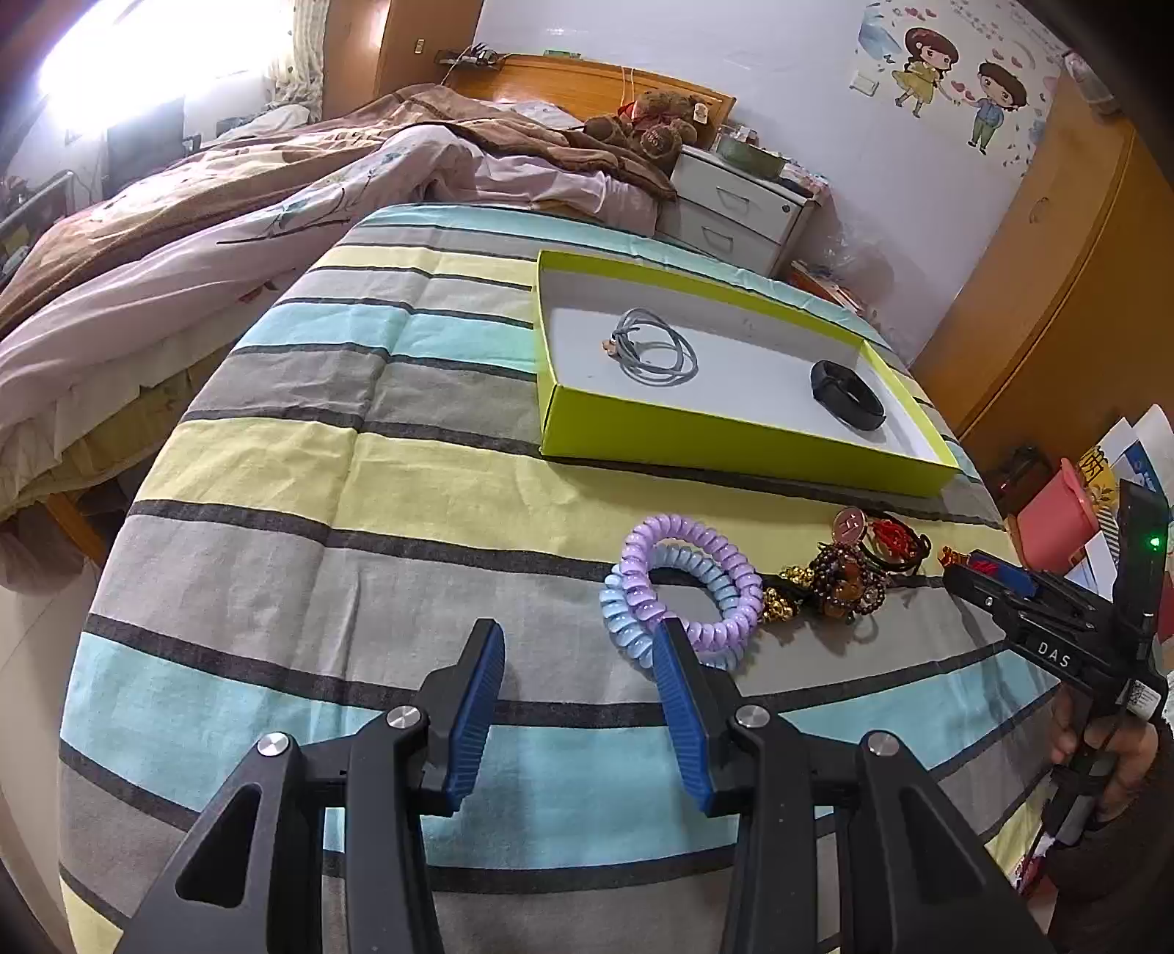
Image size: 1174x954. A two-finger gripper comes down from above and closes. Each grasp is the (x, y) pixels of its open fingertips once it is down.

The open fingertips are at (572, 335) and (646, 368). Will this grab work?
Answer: No

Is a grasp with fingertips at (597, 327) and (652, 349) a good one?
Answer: Yes

